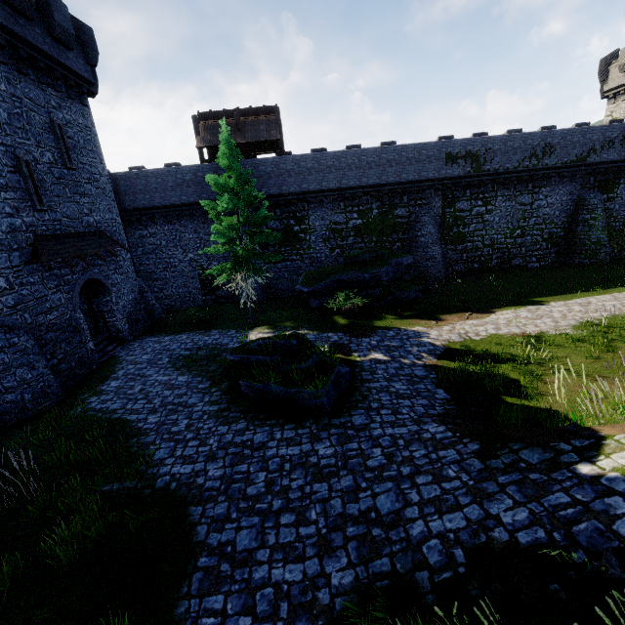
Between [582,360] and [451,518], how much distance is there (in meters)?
9.15

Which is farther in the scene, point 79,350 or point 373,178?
point 373,178

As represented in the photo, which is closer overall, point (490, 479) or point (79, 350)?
point (490, 479)

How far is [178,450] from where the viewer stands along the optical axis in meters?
8.70

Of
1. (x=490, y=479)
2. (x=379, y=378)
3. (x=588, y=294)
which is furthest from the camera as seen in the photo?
(x=588, y=294)

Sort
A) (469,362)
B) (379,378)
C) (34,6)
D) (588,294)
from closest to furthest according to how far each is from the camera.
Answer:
(379,378) < (469,362) < (34,6) < (588,294)

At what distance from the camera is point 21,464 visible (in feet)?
28.8

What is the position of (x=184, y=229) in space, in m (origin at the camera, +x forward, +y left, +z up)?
(24.36, 10.01, 6.43)

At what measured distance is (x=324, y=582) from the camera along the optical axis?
16.8 ft

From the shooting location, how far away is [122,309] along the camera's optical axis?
1889 centimetres

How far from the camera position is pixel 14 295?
1193 centimetres

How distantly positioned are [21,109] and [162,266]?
42.1ft

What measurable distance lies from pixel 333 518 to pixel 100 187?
67.8 ft

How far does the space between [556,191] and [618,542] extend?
94.9ft

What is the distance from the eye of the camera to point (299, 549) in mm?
5711

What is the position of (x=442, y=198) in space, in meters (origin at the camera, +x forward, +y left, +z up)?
(24.66, -10.29, 8.98)

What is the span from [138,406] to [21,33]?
1620cm

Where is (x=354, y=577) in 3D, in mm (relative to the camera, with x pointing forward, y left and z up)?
(5062, -672, -4295)

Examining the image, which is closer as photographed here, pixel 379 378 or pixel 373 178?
pixel 379 378

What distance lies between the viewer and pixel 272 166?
75.0 feet

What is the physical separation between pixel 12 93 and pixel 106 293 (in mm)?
9371

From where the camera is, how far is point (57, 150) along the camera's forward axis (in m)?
15.0

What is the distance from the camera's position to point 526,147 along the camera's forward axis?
921 inches
